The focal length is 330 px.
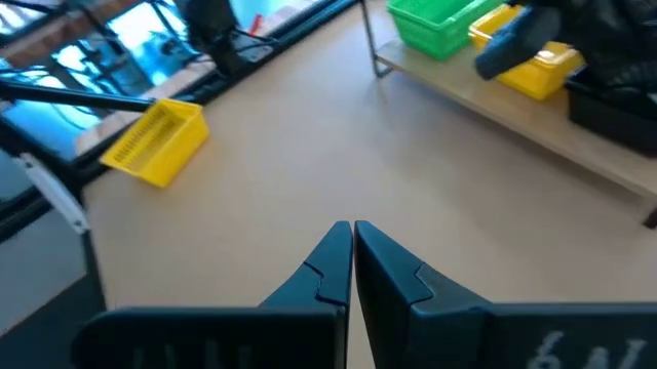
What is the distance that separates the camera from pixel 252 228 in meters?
0.464

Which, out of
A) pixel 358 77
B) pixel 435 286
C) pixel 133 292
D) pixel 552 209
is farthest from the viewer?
pixel 358 77

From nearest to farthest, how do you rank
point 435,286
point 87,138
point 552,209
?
point 435,286 → point 552,209 → point 87,138

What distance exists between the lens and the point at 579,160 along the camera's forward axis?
34.3 centimetres

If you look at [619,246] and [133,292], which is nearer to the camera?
[619,246]

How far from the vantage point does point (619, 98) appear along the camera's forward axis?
0.299m

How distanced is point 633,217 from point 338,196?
12.48 inches

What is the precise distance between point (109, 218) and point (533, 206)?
637mm

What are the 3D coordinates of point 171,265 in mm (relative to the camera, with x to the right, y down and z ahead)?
(-219, 114, 467)

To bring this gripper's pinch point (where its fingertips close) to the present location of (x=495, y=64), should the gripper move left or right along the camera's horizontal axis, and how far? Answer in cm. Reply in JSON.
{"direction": "right", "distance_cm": 11.1}

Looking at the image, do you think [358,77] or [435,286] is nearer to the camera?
[435,286]

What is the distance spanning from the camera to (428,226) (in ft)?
1.276

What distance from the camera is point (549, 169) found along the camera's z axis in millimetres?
385

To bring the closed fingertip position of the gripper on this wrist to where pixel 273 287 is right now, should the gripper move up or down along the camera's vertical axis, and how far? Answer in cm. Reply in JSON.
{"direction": "down", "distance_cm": 10.5}

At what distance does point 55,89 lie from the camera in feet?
1.861

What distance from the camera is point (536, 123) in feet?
1.237

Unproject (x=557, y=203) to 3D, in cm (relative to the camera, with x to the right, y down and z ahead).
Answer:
(25.1, 2.0, 36.0)

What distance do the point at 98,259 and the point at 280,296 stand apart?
1.926ft

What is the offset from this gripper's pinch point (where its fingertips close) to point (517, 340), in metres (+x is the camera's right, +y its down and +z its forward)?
(0.010, -0.002, -0.074)

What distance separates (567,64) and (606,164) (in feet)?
0.362

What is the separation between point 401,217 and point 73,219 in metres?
0.560

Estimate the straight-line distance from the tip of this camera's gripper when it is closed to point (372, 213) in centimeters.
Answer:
31.6

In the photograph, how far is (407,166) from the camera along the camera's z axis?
1.463ft

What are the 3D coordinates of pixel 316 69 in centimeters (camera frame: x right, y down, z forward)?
(-2.1, -22.5, 64.3)

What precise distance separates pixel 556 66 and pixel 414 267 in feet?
1.228

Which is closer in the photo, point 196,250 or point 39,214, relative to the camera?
point 196,250

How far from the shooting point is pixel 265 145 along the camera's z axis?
0.558 metres
